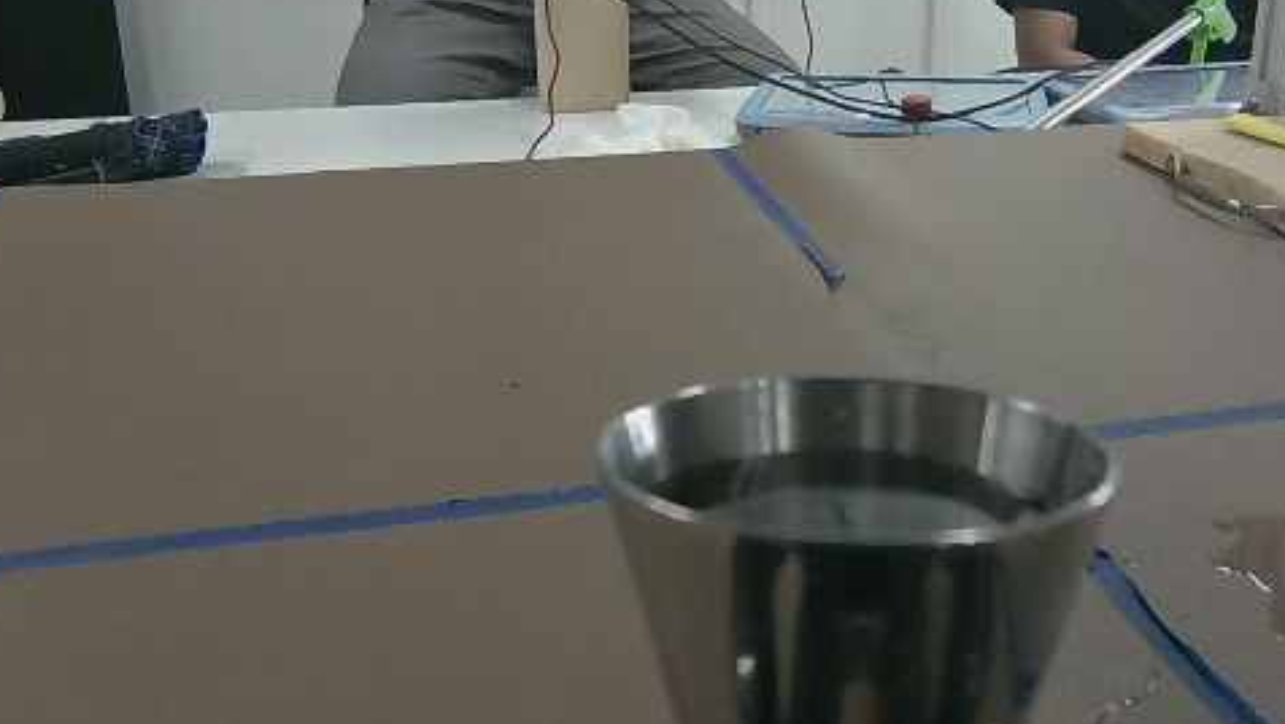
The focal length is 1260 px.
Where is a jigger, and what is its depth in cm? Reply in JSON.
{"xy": [851, 628], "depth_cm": 14.6}
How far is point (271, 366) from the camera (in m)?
0.47
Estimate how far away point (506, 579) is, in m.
0.33
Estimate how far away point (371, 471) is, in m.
0.39
